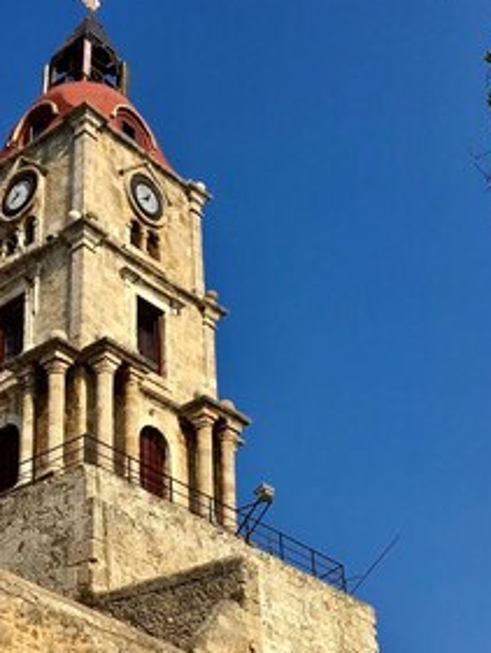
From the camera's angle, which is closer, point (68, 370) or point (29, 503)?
point (29, 503)

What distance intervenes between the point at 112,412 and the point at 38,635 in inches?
640

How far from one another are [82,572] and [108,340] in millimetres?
8095

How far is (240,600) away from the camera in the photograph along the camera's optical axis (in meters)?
13.7

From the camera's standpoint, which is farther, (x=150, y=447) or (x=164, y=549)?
(x=150, y=447)

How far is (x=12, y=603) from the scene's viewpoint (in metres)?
10.6

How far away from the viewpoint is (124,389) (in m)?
27.7

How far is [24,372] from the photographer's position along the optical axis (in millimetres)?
27896

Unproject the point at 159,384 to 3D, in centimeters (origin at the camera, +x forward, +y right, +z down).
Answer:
(2931, -215, 145)

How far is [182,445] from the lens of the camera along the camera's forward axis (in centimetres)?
2946

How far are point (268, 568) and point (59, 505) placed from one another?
4440 mm

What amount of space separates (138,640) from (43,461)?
14.6 metres

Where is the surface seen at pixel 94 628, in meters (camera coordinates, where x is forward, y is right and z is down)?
(11.36, -1.48, 2.95)

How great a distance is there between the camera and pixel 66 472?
21.1 metres

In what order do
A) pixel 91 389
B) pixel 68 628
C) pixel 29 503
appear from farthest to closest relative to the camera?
pixel 91 389 → pixel 29 503 → pixel 68 628

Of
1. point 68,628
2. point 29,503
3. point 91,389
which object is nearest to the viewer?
point 68,628

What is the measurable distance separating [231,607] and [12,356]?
17.4 metres

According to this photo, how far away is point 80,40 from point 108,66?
1275mm

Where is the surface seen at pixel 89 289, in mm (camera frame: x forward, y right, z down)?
(28513, -3783, -894)

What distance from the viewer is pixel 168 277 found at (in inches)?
1236

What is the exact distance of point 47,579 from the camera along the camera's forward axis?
2036 cm

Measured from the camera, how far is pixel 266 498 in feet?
89.7
